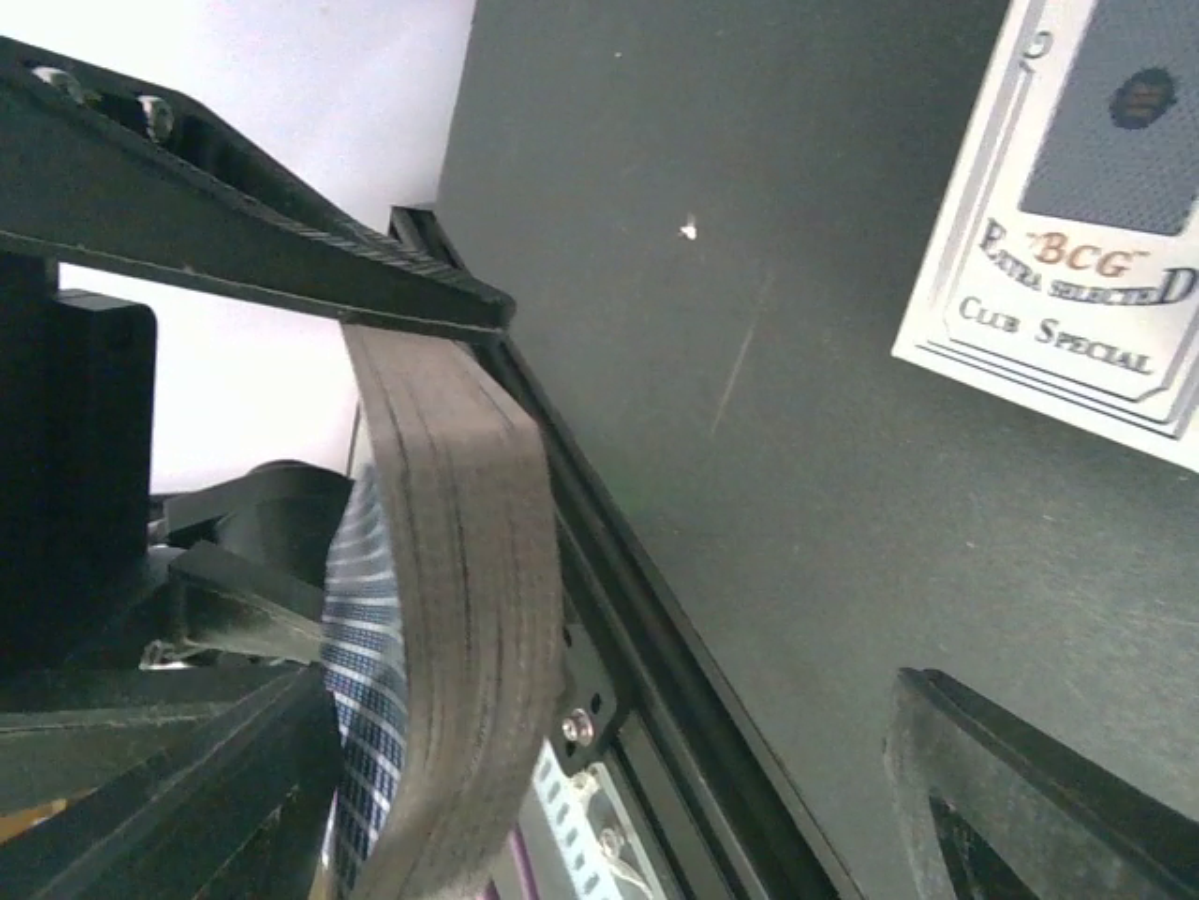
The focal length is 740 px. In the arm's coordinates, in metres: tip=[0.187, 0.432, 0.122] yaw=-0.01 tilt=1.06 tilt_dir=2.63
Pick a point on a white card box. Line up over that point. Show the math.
White card box: at (1078, 225)
Spot straight below the gripper: (613, 707)
Offset right in the image ≈ 0.012 m
Offset up in the image ≈ 0.073 m
Image right, in the arm's axes = (cos(yaw), sin(yaw)) = (cos(-0.01), sin(-0.01)) = (1.000, -0.010)
Image up, in the arm's axes = (-sin(yaw), cos(yaw)) = (0.010, 1.000)
Move = offset right × image right + offset up × image up = 0.012 × (1.000, -0.010) + 0.073 × (0.010, 1.000) = (0.013, 0.073) m
New position = tip + move = (0.187, 0.432) + (0.013, 0.073) = (0.200, 0.505) m
Distance to move = √(0.013² + 0.073²) = 0.074 m
Lined up already (within 0.02 m)? 0.074 ≥ 0.02, so no
